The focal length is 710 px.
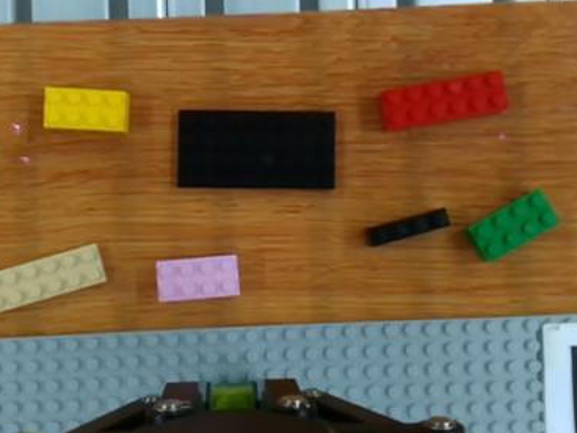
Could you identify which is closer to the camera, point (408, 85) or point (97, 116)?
point (97, 116)

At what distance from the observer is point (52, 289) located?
278 mm

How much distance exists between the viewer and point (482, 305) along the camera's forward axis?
0.296 metres

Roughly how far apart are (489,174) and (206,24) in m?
0.133

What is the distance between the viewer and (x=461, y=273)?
29.6 cm

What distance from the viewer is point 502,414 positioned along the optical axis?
0.292m

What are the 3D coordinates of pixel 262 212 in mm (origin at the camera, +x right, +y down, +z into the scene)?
(-11, -2, 291)

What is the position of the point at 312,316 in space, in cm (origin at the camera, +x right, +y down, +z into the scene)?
(1.0, 4.1, 29.1)

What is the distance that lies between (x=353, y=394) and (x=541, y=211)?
0.104 meters

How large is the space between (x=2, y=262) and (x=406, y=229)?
6.47 inches

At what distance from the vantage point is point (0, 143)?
285mm

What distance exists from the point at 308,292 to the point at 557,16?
15.5cm

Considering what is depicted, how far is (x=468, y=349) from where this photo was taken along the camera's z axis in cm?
29.2

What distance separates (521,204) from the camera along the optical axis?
28.9 centimetres

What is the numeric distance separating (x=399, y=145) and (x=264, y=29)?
0.074 m

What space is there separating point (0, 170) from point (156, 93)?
0.071 m

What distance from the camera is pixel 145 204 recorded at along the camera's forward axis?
0.288 m

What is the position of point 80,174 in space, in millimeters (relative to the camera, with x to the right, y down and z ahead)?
(-86, -17, 287)

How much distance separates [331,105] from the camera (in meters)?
0.295
